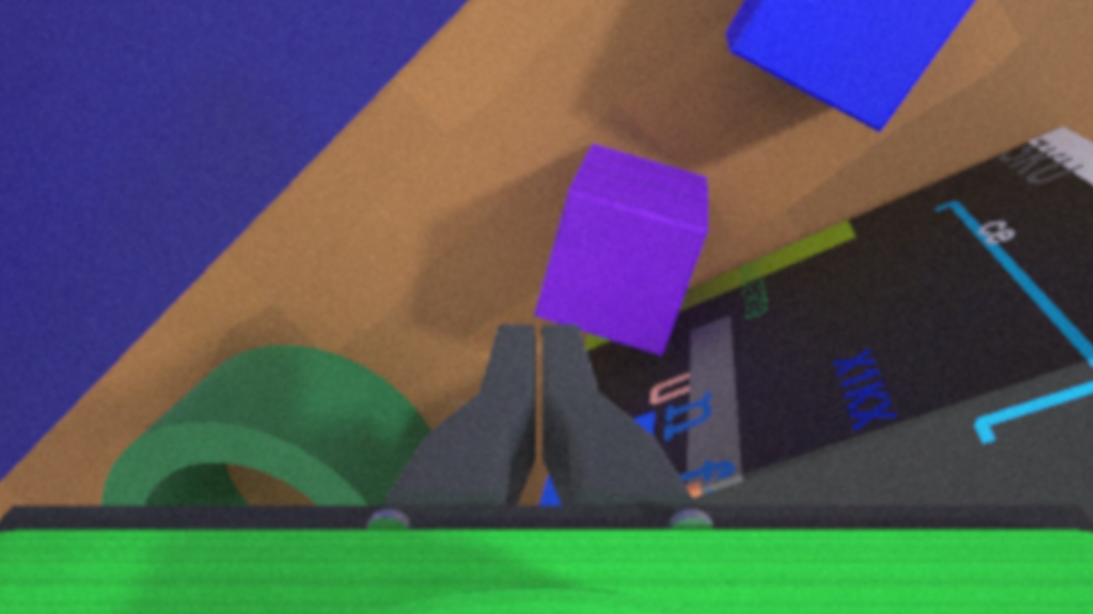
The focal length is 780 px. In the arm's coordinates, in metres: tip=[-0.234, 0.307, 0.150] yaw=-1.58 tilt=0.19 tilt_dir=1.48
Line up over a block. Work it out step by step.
Block: pixel (626, 248)
Where the gripper would land: (581, 248)
Offset right in the picture ≈ 0.011 m
Offset up in the picture ≈ 0.000 m
Picture right, in the arm's axes = (cos(yaw), sin(yaw)) = (cos(-1.58), sin(-1.58)) = (-0.009, -1.000)
Picture up, in the arm's axes = (-sin(yaw), cos(yaw)) = (1.000, -0.009)
Move = offset right × picture right + offset up × picture up = 0.011 × (-0.009, -1.000) + 0.000 × (1.000, -0.009) = (0.000, -0.011) m
Goal = tip + move = (-0.234, 0.307) + (0.000, -0.011) = (-0.234, 0.296) m
Distance to move = √(0.000² + (-0.011)²) = 0.011 m
Lined up already (within 0.02 m)? 0.011 < 0.02, so yes
